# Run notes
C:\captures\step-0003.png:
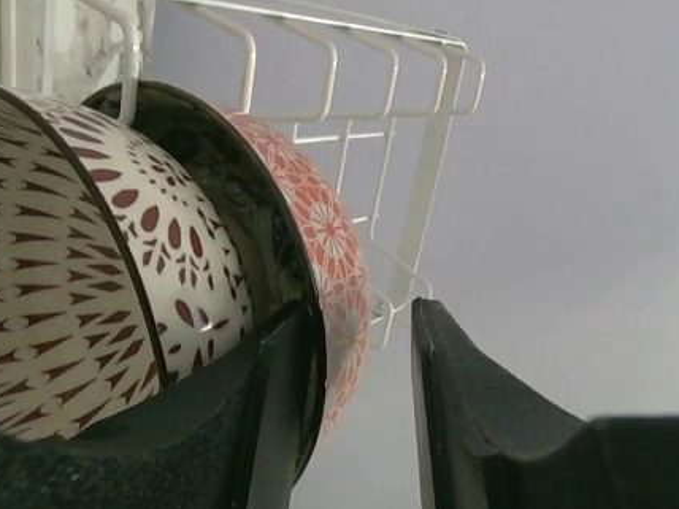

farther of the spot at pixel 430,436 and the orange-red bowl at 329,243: The orange-red bowl at 329,243
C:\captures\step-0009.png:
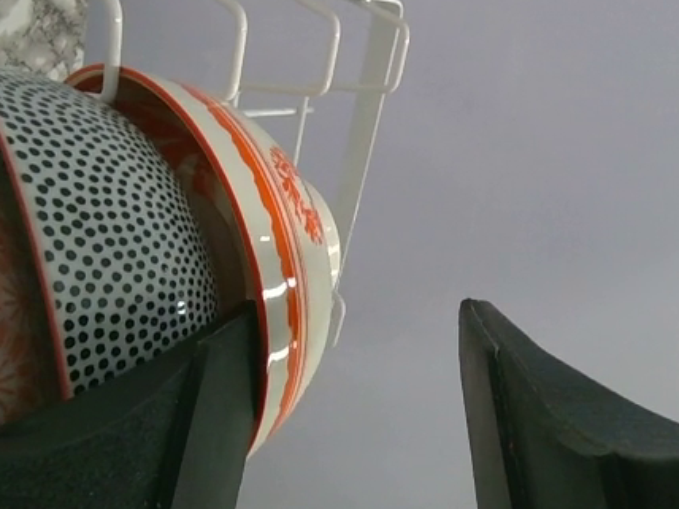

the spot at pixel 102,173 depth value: 117 mm
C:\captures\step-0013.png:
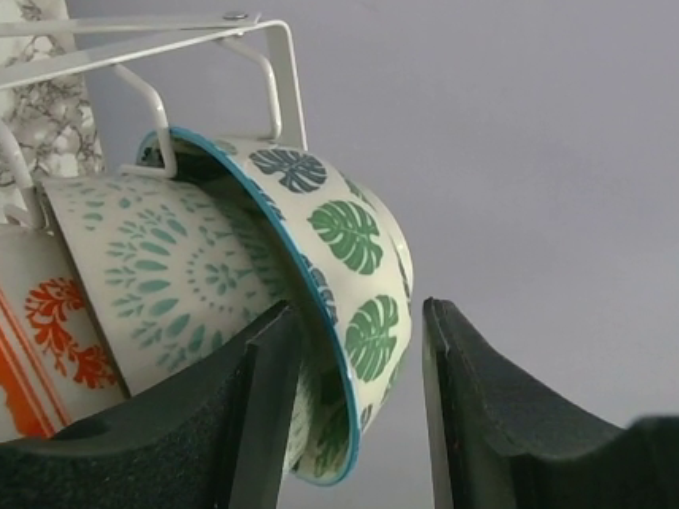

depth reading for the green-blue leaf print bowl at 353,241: 167 mm
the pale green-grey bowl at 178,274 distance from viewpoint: 147 mm
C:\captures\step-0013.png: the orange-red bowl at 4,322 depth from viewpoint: 130 mm
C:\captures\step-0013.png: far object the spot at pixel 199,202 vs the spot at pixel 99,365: The spot at pixel 199,202
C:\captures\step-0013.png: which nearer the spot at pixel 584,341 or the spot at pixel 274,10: The spot at pixel 274,10
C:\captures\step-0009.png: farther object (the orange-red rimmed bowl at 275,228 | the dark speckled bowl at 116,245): The orange-red rimmed bowl
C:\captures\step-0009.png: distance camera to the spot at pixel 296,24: 482 mm
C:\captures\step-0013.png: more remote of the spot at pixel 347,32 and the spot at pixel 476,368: The spot at pixel 347,32
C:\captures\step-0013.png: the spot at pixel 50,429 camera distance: 127 mm
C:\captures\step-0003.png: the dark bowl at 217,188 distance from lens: 140 mm
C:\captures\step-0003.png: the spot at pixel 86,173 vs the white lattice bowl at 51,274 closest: The spot at pixel 86,173
